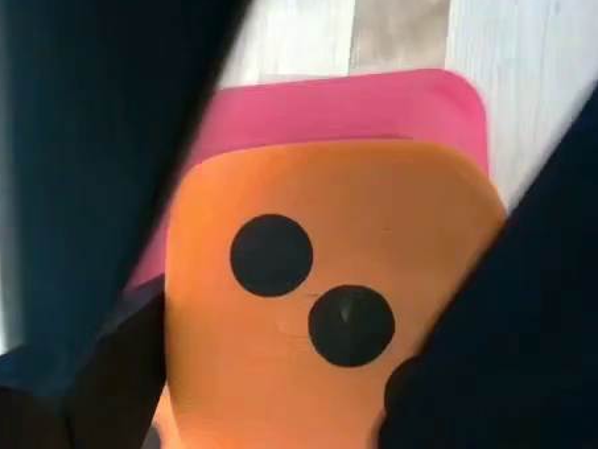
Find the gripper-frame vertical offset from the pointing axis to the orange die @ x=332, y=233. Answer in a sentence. In the gripper's frame, the orange die @ x=332, y=233 sits relative to its pointing line, up or down, at 2.0 centimeters up.
